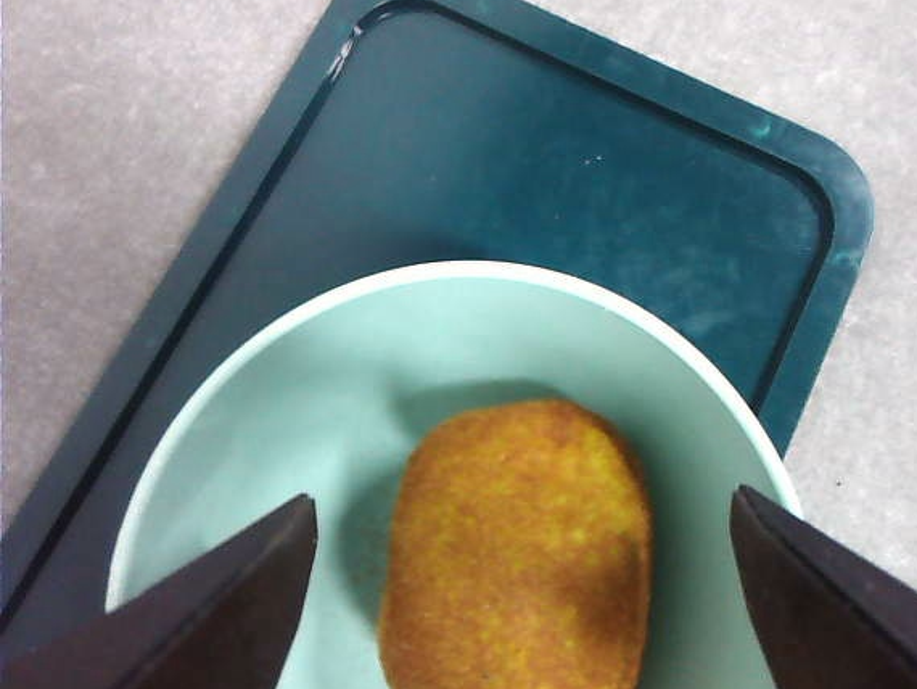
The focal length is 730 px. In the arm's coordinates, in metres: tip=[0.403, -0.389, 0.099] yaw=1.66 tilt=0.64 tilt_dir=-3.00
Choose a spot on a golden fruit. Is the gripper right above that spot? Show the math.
Golden fruit: pixel (518, 562)
Going straight down, the gripper lands at: (537, 516)
Offset right in the picture ≈ -0.004 m
Offset up in the picture ≈ -0.009 m
Picture right, in the arm's axes = (cos(yaw), sin(yaw)) = (cos(1.66), sin(1.66)) = (-0.089, 0.996)
Picture up, in the arm's axes = (-sin(yaw), cos(yaw)) = (-0.996, -0.089)
Move = offset right · picture right + offset up · picture up = -0.004 · (-0.089, 0.996) + (-0.009) · (-0.996, -0.089) = (0.009, -0.003) m
Goal = tip + move = (0.403, -0.389) + (0.009, -0.003) = (0.412, -0.392) m
Distance to move = √(0.009² + (-0.003)²) = 0.009 m
Lined up (within 0.02 m)? 0.009 < 0.02, so yes
